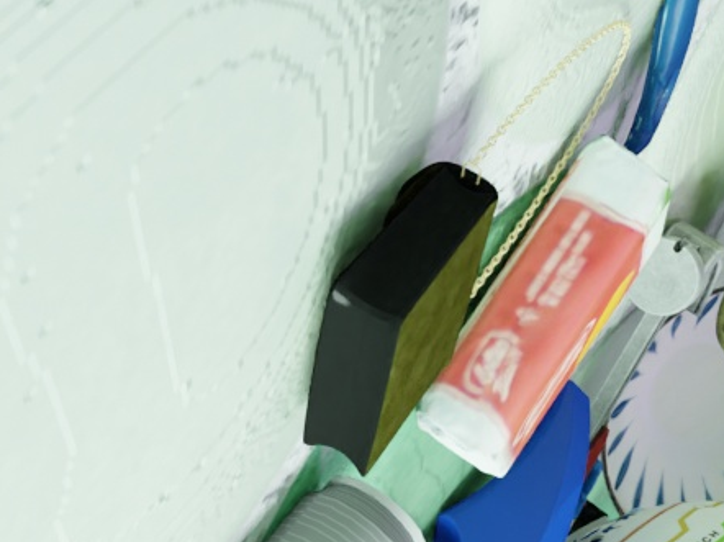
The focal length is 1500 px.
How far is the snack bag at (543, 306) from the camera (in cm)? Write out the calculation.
Edge pixels: (642, 159), (450, 452)
Actual span: about 12.3 cm
Span in pixels = sqrt((642 - 450)^2 + (452 - 159)^2) = 350 px
Depth = focal length * actual span / span in pixels = 1500 * 12.3 / 350 = 52.7 cm
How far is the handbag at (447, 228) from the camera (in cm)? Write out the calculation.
Edge pixels: (619, 19), (347, 461)
Actual span: about 15.4 cm
Span in pixels = sqrt((619 - 347)^2 + (461 - 19)^2) = 519 px
Depth = focal length * actual span / span in pixels = 1500 * 15.4 / 519 = 44.5 cm
